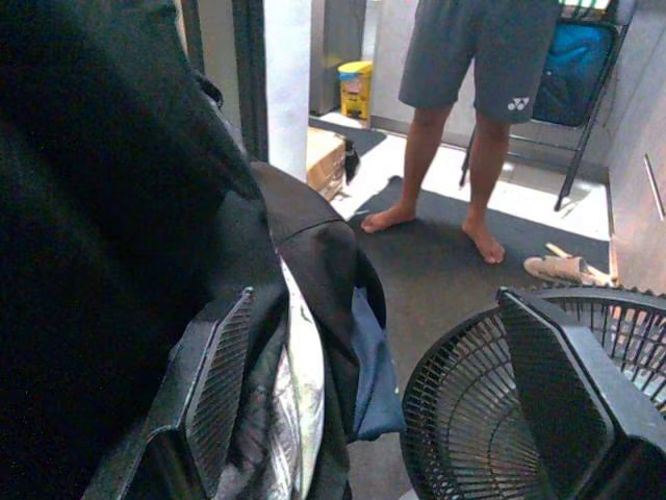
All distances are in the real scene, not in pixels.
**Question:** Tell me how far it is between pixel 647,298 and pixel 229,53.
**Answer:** 854 mm

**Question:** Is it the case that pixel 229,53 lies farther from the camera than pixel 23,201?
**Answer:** Yes

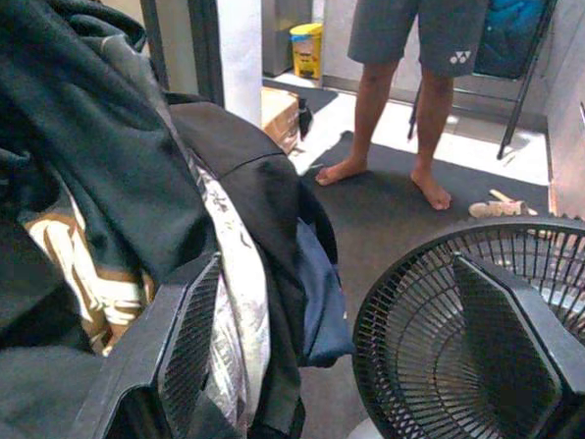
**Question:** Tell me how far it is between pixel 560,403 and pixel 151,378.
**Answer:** 70 mm

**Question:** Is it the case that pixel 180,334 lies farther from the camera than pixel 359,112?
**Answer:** No

